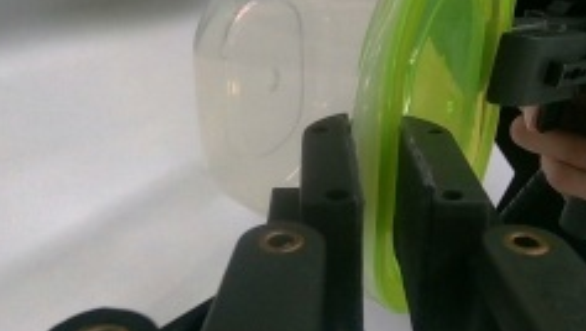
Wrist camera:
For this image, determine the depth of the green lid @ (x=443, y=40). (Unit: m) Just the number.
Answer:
0.155
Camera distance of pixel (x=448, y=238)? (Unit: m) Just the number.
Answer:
0.078
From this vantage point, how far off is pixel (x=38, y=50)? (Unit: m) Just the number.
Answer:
0.217
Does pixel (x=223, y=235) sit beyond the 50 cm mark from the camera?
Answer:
No.
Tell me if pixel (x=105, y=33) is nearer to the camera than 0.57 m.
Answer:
Yes.
